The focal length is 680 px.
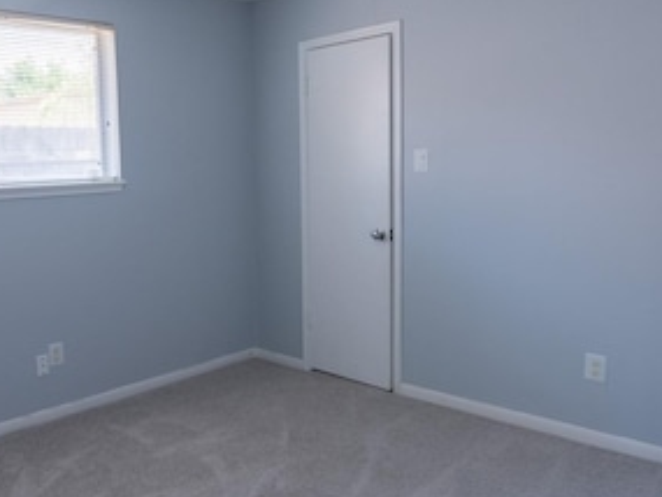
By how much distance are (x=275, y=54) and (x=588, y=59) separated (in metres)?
1.90

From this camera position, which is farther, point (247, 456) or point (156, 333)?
point (156, 333)

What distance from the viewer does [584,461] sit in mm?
3328

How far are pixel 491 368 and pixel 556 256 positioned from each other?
68cm

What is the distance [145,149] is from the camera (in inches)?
153

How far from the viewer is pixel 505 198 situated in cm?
364

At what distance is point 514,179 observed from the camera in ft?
11.8

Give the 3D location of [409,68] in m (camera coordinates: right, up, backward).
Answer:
(0.40, 0.99, -3.84)

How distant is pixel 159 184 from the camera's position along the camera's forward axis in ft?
13.1

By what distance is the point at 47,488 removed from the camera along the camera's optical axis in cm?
275

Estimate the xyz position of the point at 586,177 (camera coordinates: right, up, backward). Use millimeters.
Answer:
(1117, 332, -3390)

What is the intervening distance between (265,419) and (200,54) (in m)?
2.25

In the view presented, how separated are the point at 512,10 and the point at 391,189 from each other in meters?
1.10

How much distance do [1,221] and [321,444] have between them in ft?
6.36

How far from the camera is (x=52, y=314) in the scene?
11.3 feet

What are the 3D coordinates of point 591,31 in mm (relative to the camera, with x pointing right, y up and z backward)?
(1117, 978, -3297)

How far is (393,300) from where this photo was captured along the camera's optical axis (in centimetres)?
408

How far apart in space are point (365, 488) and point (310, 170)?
2057 millimetres

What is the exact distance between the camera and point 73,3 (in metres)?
3.43

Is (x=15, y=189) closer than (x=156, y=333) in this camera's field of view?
Yes

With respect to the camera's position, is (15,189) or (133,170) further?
(133,170)
